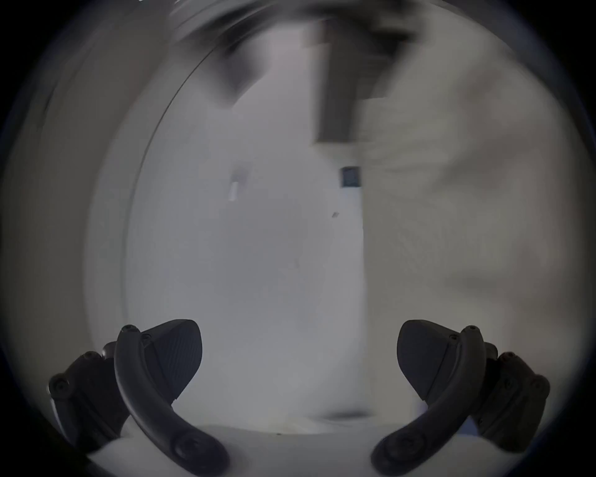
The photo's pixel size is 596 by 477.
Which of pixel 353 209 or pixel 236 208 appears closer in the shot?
pixel 353 209

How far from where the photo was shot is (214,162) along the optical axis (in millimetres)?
1508

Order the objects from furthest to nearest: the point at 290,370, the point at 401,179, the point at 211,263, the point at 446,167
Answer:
the point at 211,263 > the point at 290,370 > the point at 401,179 > the point at 446,167

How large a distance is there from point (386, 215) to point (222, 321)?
4.506 feet

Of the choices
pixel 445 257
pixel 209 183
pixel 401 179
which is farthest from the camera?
pixel 209 183

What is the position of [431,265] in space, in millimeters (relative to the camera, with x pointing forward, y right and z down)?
(389, 364, 71)

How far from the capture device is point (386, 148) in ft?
1.931

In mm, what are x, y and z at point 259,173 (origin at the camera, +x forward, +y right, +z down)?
(1401, -328, -552)

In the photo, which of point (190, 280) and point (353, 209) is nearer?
point (353, 209)

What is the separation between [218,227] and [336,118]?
1220 mm

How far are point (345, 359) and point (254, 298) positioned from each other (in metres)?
0.808

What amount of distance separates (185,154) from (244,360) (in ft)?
7.037

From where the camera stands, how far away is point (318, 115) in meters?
0.964

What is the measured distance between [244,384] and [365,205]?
66.52 inches

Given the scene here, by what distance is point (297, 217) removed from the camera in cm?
129.1

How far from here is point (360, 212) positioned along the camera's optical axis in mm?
1218

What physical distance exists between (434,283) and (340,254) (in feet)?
2.692

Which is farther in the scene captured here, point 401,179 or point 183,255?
point 183,255

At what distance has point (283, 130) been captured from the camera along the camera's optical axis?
1.441 metres

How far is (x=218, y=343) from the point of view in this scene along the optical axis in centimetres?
122.0

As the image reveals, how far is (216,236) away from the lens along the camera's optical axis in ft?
4.510

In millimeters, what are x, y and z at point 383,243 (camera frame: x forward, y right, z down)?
(791, 412, 18)

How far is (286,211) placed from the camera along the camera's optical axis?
4.301 feet
